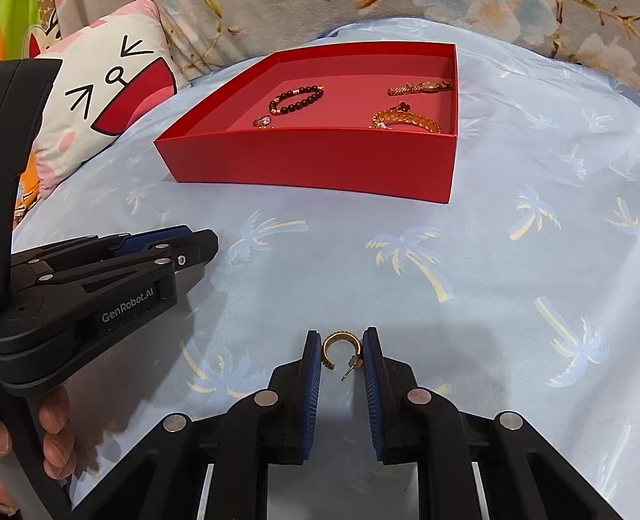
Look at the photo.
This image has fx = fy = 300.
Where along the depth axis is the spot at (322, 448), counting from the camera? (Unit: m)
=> 0.100 m from the camera.
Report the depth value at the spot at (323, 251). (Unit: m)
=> Its depth is about 0.166 m.
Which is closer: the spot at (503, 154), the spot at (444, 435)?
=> The spot at (444, 435) is in front.
